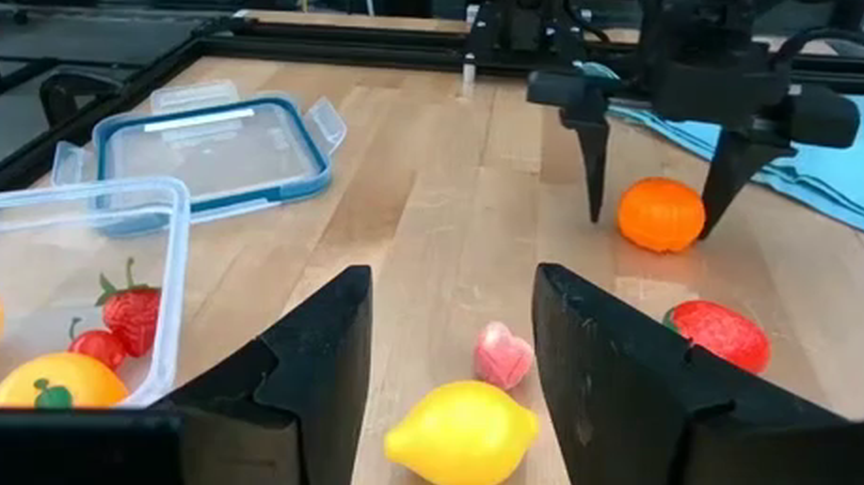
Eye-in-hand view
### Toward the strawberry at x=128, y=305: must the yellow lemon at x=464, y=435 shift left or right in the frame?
Left.

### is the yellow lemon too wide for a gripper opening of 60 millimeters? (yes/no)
No.

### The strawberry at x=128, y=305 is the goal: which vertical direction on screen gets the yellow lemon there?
Up.

